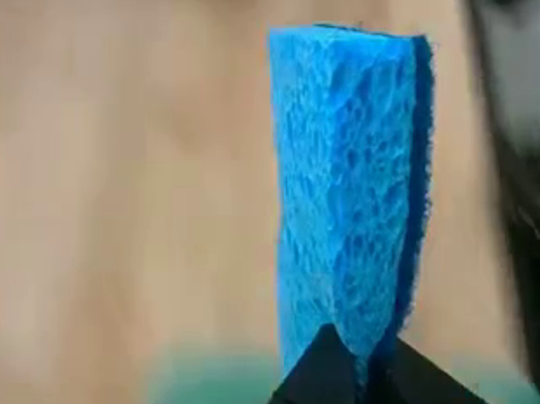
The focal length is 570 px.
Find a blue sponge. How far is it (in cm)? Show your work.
Pixel: (352, 75)
Opposite edges: (349, 30), (361, 385)
Apparent size = √((361 − 349)² + (385 − 30)²) = 355 px
Physical size ≈ 5.8 cm
Distance = focal length × physical size ÷ apparent size = 570 × 5.8 ÷ 355 = 9.3 cm
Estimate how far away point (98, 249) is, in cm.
30.0
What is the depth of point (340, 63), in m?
0.090
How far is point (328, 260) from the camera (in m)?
0.098
